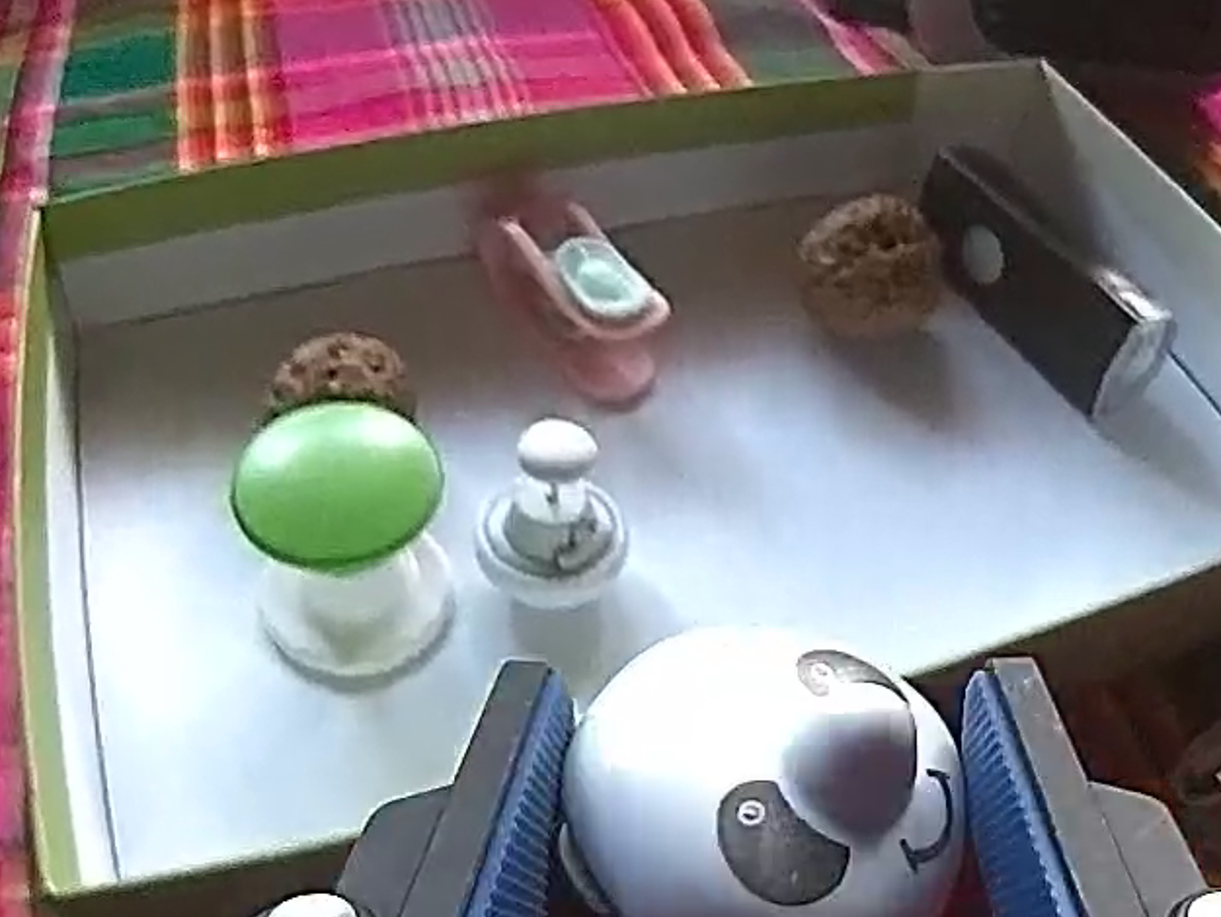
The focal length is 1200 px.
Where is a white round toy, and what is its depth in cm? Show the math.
Pixel: (761, 798)
Opposite edges: (569, 749), (950, 876)
Apparent size = √((950 − 569)² + (876 − 749)²) = 402 px
Real size ≈ 3.8 cm
Depth = focal length × real size / apparent size = 1200 × 3.8 / 402 = 11.3 cm
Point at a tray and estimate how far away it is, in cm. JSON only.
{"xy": [913, 500], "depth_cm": 23.1}
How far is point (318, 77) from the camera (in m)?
0.31
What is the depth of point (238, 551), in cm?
19.8
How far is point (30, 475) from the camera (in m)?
0.17
